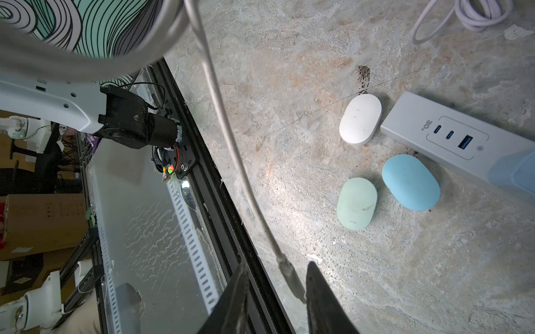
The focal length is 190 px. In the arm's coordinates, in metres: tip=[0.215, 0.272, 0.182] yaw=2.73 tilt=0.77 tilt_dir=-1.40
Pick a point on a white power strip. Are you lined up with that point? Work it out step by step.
White power strip: at (483, 152)
Going straight down, the gripper lands at: (337, 225)
Error right in the image ≈ 0.137 m
Error up in the image ≈ 0.074 m
Image right, in the arm's axes = (cos(yaw), sin(yaw)) = (cos(2.73), sin(2.73)) = (-0.916, 0.400)
Image up, in the arm's axes = (-sin(yaw), cos(yaw)) = (-0.400, -0.916)
Move = error right × image right + error up × image up = 0.137 × (-0.916, 0.400) + 0.074 × (-0.400, -0.916) = (-0.155, -0.013) m
New position = tip + move = (0.215, 0.272) + (-0.155, -0.013) = (0.060, 0.259) m
Distance to move = √((-0.155)² + (-0.013)²) = 0.156 m
Lined up (within 0.02 m)? 0.156 ≥ 0.02, so no
